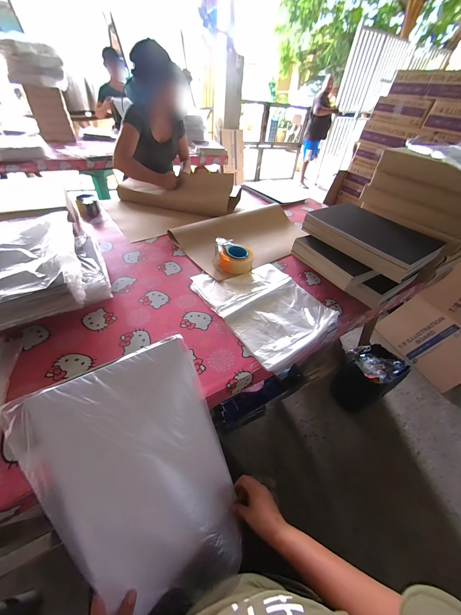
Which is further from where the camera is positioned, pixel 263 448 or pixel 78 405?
pixel 263 448

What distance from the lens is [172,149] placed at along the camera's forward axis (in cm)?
129.6

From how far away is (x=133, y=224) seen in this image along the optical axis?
1034 mm

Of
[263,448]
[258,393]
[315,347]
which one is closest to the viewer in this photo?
[315,347]

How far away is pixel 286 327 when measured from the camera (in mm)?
646

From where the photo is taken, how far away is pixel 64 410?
332mm

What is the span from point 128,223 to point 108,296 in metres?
0.541

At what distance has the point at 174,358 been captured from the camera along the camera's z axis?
0.458 metres

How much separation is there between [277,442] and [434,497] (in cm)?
77.4

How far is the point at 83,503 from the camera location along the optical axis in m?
0.326

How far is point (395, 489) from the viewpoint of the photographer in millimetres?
1036

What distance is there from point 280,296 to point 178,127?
119.5 centimetres

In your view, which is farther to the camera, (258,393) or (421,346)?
(421,346)

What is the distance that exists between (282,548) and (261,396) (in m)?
0.679

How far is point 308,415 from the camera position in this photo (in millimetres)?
1293

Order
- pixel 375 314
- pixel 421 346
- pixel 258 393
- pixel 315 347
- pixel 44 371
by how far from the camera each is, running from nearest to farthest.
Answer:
pixel 44 371
pixel 315 347
pixel 375 314
pixel 258 393
pixel 421 346

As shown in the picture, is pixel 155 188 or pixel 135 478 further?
pixel 155 188

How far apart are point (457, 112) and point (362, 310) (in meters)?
1.566

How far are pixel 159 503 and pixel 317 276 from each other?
0.791 meters

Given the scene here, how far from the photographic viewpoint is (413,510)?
1.010m

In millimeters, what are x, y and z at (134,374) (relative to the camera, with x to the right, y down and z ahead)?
(-176, 122, 402)

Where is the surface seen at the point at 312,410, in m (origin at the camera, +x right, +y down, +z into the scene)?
(0.480, 0.604, 1.293)

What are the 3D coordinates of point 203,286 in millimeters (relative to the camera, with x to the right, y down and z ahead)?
(-90, -72, 746)
